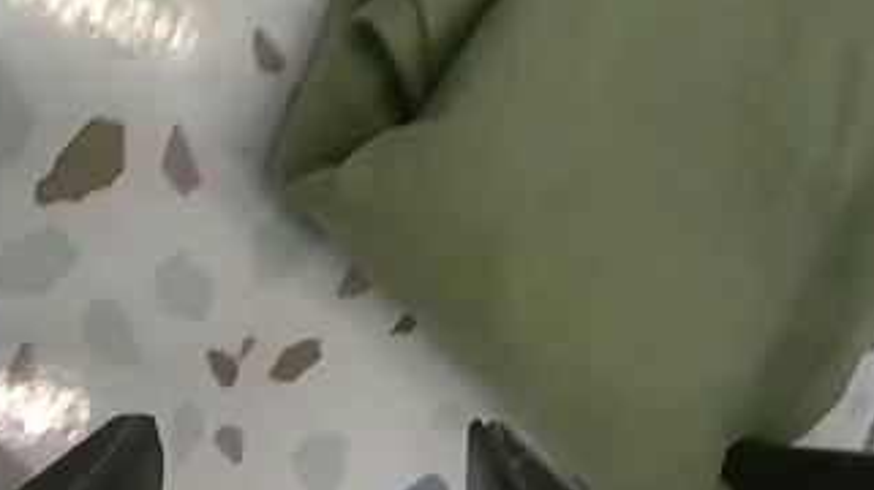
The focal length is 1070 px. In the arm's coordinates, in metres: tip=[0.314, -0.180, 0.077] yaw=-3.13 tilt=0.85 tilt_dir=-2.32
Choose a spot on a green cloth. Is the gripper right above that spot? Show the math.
Green cloth: at (643, 91)
Going straight down, the gripper lands at: (91, 317)
Error right in the picture: about 0.145 m
Error up in the picture: about 0.035 m
Picture right, in the arm's axes = (cos(yaw), sin(yaw)) = (cos(-3.13), sin(-3.13)) = (-1.000, -0.012)
Picture up, in the arm's axes = (-sin(yaw), cos(yaw)) = (0.012, -1.000)
Move = error right * picture right + error up * picture up = 0.145 * (-1.000, -0.012) + 0.035 * (0.012, -1.000) = (-0.145, -0.037) m
Goal = tip + move = (0.314, -0.180) + (-0.145, -0.037) = (0.169, -0.217) m
Length of the move = sqrt((-0.145)^2 + (-0.037)^2) = 0.150 m
Lined up (within 0.02 m)? 0.150 >= 0.02, so no
